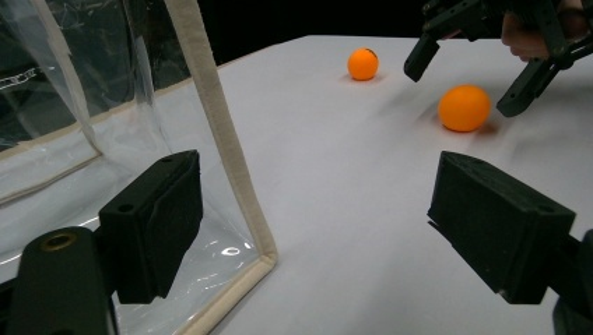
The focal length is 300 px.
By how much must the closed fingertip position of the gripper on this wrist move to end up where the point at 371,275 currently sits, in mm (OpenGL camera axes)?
(29, -51, -46)

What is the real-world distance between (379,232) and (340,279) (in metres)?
0.042

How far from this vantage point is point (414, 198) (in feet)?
0.669

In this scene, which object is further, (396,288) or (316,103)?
(316,103)

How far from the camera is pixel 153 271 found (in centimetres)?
7.1

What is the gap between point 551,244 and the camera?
0.064 meters

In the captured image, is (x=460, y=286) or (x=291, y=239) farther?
(x=291, y=239)

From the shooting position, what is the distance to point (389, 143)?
0.882ft

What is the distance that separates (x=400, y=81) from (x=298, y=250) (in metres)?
0.302

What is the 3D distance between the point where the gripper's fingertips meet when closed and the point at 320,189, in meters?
0.113

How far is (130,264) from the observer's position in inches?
2.72

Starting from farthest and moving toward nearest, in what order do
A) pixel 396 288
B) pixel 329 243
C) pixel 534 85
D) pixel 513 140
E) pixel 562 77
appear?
pixel 562 77 > pixel 513 140 > pixel 534 85 > pixel 329 243 > pixel 396 288

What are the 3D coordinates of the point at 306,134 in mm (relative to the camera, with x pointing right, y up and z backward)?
(12, 32, -299)

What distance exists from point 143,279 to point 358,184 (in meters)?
0.175

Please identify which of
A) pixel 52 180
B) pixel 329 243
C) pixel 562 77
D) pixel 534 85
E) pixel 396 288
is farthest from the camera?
pixel 562 77

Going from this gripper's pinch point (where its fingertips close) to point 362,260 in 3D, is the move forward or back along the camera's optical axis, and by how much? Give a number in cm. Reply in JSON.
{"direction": "forward", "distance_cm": 5.5}

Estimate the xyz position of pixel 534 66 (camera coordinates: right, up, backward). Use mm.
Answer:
(168, 70, -210)

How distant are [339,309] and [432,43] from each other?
0.261 meters

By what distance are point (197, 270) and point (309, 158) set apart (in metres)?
0.129

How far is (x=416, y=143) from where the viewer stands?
26.4 cm

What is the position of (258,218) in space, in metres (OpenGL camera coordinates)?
(-0.020, -0.027, -0.161)

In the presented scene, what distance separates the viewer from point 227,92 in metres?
0.427

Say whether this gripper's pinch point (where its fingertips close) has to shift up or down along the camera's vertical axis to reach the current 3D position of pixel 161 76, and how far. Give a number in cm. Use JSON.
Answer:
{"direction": "up", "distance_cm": 4.7}

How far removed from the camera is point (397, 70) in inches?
16.98

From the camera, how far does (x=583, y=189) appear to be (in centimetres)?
19.4

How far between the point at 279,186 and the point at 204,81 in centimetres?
12.3
